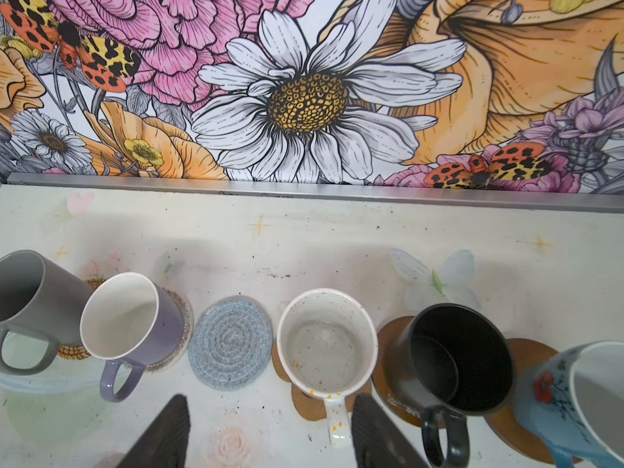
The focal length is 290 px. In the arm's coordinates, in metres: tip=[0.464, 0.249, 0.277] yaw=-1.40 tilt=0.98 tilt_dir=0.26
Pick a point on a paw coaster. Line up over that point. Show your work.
Paw coaster: at (305, 405)
Where the gripper would land: (299, 414)
Offset right in the image ≈ 0.008 m
Offset up in the image ≈ 0.009 m
Image right, in the arm's axes = (cos(yaw), sin(yaw)) = (cos(-1.40), sin(-1.40)) = (0.170, -0.985)
Image up, in the arm's axes = (-sin(yaw), cos(yaw)) = (0.985, 0.170)
Move = offset right × image right + offset up × image up = 0.008 × (0.170, -0.985) + 0.009 × (0.985, 0.170) = (0.010, -0.006) m
New position = tip + move = (0.464, 0.249) + (0.010, -0.006) = (0.474, 0.243) m
Length of the move = √(0.010² + (-0.006)²) = 0.012 m
Already lined up (within 0.02 m)? 0.012 < 0.02, so yes
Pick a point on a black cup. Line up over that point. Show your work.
Black cup: at (455, 359)
Where the gripper would land: (299, 414)
Offset right in the image ≈ 0.170 m
Offset up in the image ≈ 0.046 m
Image right, in the arm's axes = (cos(yaw), sin(yaw)) = (cos(-1.40), sin(-1.40)) = (0.170, -0.985)
Image up, in the arm's axes = (-sin(yaw), cos(yaw)) = (0.985, 0.170)
Move = offset right × image right + offset up × image up = 0.170 × (0.170, -0.985) + 0.046 × (0.985, 0.170) = (0.074, -0.160) m
New position = tip + move = (0.464, 0.249) + (0.074, -0.160) = (0.538, 0.089) m
Length of the move = √(0.074² + (-0.160)²) = 0.176 m
Already lined up (within 0.02 m)? 0.176 ≥ 0.02, so no
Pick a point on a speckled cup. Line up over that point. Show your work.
Speckled cup: at (326, 342)
Where the gripper would land: (299, 414)
Offset right in the image ≈ 0.036 m
Offset up in the image ≈ 0.069 m
Image right, in the arm's axes = (cos(yaw), sin(yaw)) = (cos(-1.40), sin(-1.40)) = (0.170, -0.985)
Image up, in the arm's axes = (-sin(yaw), cos(yaw)) = (0.985, 0.170)
Move = offset right × image right + offset up × image up = 0.036 × (0.170, -0.985) + 0.069 × (0.985, 0.170) = (0.074, -0.024) m
New position = tip + move = (0.464, 0.249) + (0.074, -0.024) = (0.538, 0.225) m
Length of the move = √(0.074² + (-0.024)²) = 0.078 m
Already lined up (within 0.02 m)? 0.078 ≥ 0.02, so no
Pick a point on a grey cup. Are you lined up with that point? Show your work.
Grey cup: at (16, 297)
Where the gripper would land: (299, 414)
Offset right in the image ≈ -0.328 m
Offset up in the image ≈ 0.120 m
Image right, in the arm's axes = (cos(yaw), sin(yaw)) = (cos(-1.40), sin(-1.40)) = (0.170, -0.985)
Image up, in the arm's axes = (-sin(yaw), cos(yaw)) = (0.985, 0.170)
Move = offset right × image right + offset up × image up = -0.328 × (0.170, -0.985) + 0.120 × (0.985, 0.170) = (0.062, 0.343) m
New position = tip + move = (0.464, 0.249) + (0.062, 0.343) = (0.526, 0.592) m
Length of the move = √(0.062² + 0.343²) = 0.349 m
Lined up (within 0.02 m)? 0.349 ≥ 0.02, so no
